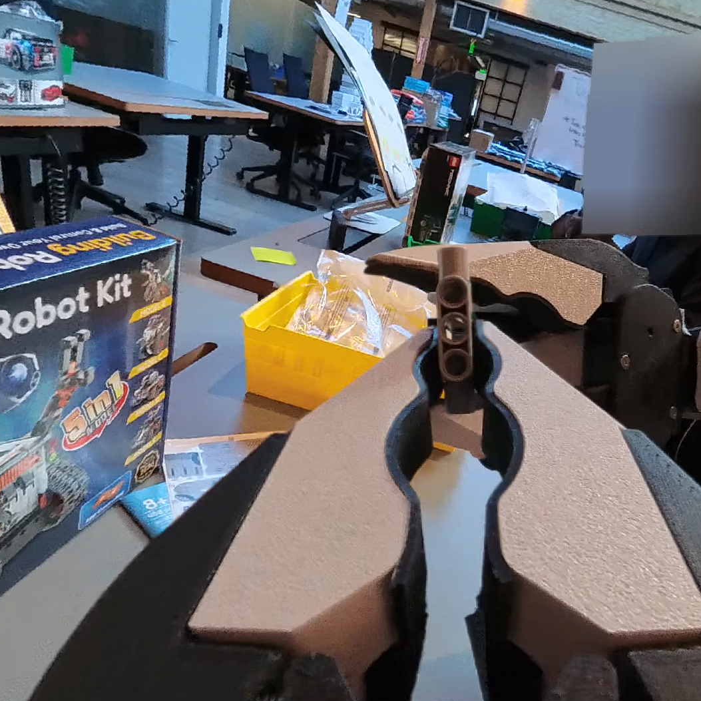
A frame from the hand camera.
Looking at the yellow bin @ (295, 361) and pixel (514, 182), what sits nearer the lens is the yellow bin @ (295, 361).
Looking at pixel (121, 515) and the panel @ (453, 292), what sits nearer the lens is the panel @ (453, 292).
Looking at pixel (45, 654) and pixel (381, 476), what sits nearer the lens is pixel (381, 476).
